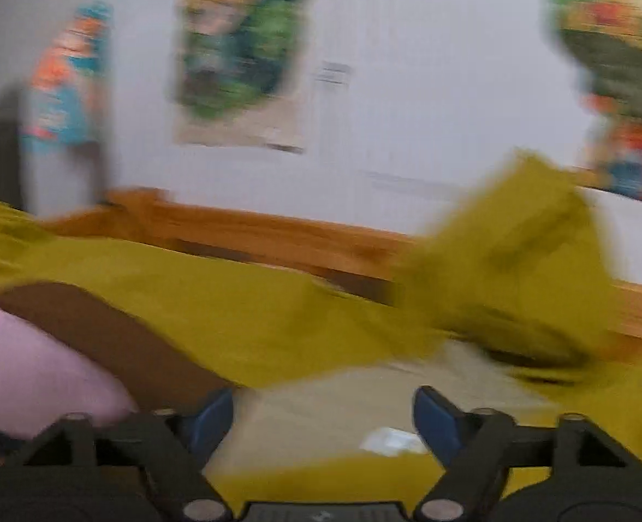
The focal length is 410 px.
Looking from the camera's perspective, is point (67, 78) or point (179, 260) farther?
point (67, 78)

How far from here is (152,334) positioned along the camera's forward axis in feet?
1.24

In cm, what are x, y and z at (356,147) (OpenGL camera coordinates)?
(4.7, 15.3, -52.8)

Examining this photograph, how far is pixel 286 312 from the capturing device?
0.45 metres

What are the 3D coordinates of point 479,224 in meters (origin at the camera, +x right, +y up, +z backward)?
(0.156, 0.038, -0.379)

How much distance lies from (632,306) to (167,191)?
74.5 centimetres

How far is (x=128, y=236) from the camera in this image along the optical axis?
25.65 inches

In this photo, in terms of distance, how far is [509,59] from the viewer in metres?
0.40

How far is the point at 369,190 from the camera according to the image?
536 millimetres

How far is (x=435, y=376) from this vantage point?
1.338 ft

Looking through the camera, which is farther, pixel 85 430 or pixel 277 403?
pixel 277 403

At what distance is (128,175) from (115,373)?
560 mm

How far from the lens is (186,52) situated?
2.026 feet

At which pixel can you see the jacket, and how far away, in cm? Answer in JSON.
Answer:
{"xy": [221, 314], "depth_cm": 43.8}

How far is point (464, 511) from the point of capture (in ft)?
0.17

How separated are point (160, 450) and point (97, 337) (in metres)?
0.34

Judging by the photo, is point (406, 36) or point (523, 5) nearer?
point (523, 5)

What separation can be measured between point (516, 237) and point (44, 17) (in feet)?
4.44
